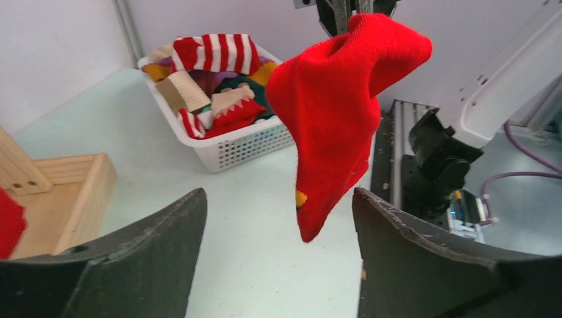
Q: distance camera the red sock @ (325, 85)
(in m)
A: The camera depth at the red sock @ (325, 85) is 0.104 m.
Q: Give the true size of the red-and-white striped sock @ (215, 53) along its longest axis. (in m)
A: Lengthwise, the red-and-white striped sock @ (215, 53) comes in at around 0.158 m.
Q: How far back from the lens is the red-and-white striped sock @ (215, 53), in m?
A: The red-and-white striped sock @ (215, 53) is at a depth of 0.512 m.
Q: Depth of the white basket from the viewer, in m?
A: Seen from the camera, the white basket lies at a depth of 0.458 m.
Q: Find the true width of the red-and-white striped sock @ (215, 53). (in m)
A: Measured across, the red-and-white striped sock @ (215, 53) comes to 0.067 m.
